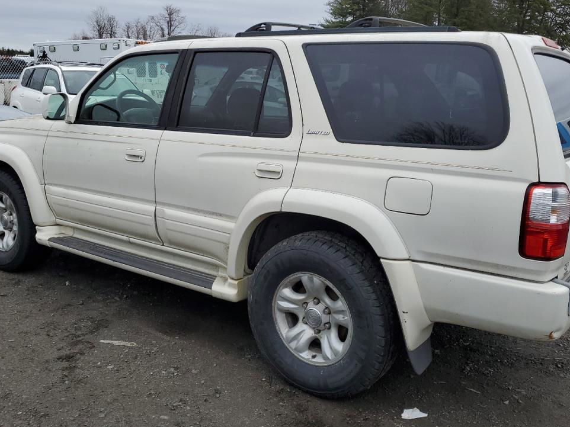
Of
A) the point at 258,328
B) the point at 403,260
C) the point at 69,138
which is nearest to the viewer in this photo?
the point at 403,260

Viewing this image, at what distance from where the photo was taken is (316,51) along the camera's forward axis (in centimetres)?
327

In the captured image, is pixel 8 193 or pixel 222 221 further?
pixel 8 193

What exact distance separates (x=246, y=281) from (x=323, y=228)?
60 centimetres

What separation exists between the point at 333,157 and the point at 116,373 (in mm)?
1729

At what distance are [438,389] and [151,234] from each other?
1.95 meters

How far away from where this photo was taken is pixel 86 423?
3016mm

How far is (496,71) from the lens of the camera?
106 inches

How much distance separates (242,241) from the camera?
3.39 metres

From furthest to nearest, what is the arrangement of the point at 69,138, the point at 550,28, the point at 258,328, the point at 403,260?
the point at 550,28, the point at 69,138, the point at 258,328, the point at 403,260

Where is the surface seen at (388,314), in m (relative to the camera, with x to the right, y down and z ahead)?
(0.49, 0.48, 2.95)

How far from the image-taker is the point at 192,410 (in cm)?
314

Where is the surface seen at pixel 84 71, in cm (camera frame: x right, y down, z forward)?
(-397, -282, 1217)

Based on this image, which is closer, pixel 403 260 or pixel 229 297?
pixel 403 260

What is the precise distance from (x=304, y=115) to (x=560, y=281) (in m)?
1.46

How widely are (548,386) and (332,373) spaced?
1301mm

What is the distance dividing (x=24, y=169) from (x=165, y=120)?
4.76 ft

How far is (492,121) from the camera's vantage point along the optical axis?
106 inches

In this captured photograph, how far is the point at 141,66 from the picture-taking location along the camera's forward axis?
13.5 feet

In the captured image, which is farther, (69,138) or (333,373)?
(69,138)

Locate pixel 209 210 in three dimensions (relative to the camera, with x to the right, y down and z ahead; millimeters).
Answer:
(-434, -18, 3549)

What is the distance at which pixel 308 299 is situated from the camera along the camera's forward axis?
10.5ft

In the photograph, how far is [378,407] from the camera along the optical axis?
3235 millimetres
